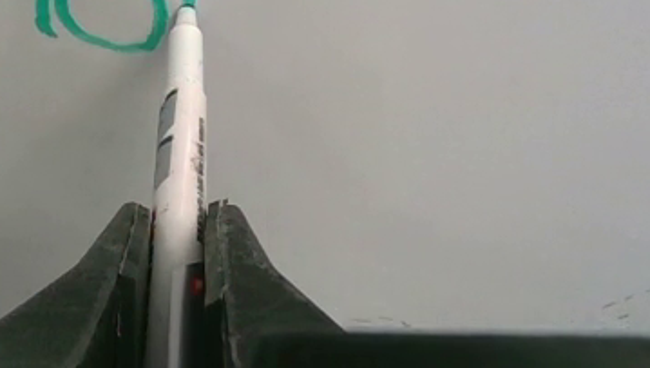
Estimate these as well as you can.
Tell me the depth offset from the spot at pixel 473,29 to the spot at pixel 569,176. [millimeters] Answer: 52
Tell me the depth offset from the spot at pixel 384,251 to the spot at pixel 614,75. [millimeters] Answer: -42
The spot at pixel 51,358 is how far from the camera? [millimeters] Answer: 76
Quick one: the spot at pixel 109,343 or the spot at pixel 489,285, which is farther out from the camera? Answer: spot at pixel 489,285
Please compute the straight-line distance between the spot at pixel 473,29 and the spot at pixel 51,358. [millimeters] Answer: 157
